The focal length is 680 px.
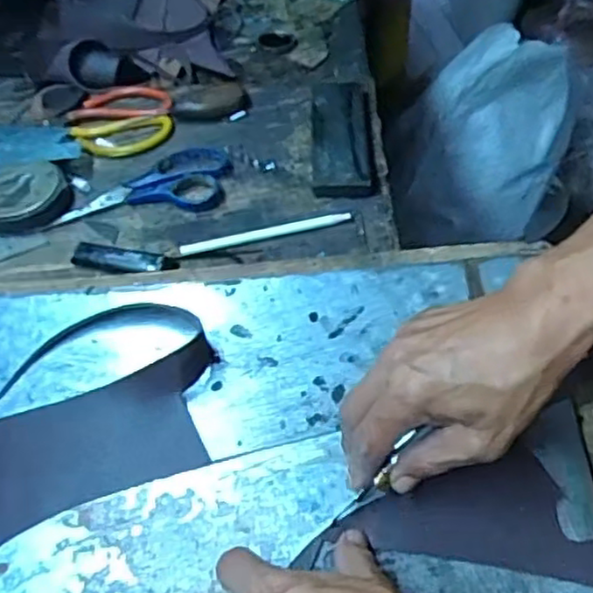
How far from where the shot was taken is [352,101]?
65.5 centimetres

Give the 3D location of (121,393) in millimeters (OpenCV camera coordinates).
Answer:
(-118, 65, 463)

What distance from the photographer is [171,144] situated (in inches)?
25.31

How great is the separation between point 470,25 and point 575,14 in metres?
0.366

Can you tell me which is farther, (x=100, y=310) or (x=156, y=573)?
(x=100, y=310)

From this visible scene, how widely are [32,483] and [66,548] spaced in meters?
0.051

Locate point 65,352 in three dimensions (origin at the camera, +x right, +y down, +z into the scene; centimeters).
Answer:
(-16.6, 4.0, 49.1)

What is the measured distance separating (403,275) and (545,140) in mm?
801

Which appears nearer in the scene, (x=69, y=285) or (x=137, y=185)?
(x=69, y=285)

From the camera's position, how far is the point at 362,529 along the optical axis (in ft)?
1.298

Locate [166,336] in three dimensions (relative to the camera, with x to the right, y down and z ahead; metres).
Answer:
(-0.092, 0.028, 0.483)

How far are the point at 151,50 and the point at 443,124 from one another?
56.7cm

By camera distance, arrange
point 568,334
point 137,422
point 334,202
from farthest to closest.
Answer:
point 334,202 → point 137,422 → point 568,334

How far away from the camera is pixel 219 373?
0.466 metres

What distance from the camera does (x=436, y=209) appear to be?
1190mm

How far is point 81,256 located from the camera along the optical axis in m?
0.567

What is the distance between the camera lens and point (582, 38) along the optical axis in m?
1.648

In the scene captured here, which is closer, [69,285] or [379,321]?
[379,321]

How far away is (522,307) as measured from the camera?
337 mm

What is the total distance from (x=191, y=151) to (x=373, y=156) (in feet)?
0.554

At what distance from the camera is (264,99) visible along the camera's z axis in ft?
2.246

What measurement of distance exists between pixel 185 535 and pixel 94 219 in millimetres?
305

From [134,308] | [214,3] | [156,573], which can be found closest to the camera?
[156,573]
